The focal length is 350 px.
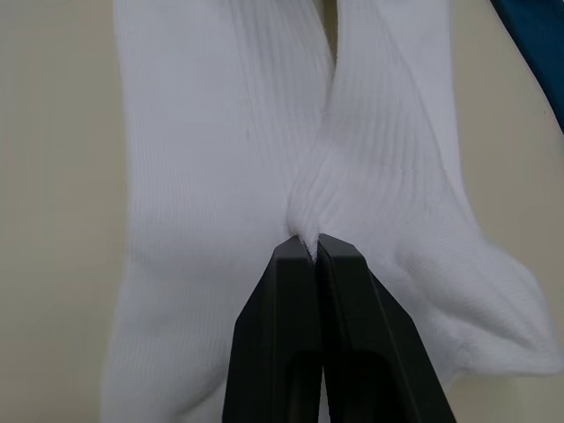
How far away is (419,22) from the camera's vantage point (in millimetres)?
157

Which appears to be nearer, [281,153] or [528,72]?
[281,153]

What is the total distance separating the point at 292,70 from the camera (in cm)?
11.2

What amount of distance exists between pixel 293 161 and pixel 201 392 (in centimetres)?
6.8

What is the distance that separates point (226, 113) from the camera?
10.6 centimetres

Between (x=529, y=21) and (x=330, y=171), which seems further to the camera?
(x=529, y=21)

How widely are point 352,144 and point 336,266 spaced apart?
51 millimetres

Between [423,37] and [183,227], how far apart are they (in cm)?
13.5

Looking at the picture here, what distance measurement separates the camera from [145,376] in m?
0.09

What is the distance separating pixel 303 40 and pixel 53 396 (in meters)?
0.12

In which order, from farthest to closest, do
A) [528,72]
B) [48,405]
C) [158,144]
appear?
[528,72], [158,144], [48,405]

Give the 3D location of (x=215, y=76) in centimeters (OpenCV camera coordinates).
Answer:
(-2.0, -4.2, 10.9)

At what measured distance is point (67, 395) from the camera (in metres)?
0.08

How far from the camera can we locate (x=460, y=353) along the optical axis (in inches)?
3.58

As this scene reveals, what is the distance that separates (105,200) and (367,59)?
0.306 ft

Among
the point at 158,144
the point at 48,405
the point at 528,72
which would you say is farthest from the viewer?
the point at 528,72

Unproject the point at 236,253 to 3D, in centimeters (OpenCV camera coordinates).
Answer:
(-1.2, 1.2, 9.5)

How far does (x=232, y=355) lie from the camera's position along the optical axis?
6.0cm

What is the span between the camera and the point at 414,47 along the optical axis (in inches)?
5.63

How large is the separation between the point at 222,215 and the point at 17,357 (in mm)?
58

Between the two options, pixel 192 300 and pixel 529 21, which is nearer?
pixel 192 300

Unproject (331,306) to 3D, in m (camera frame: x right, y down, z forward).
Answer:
(0.010, 0.019, 0.067)

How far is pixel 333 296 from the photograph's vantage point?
0.07 metres
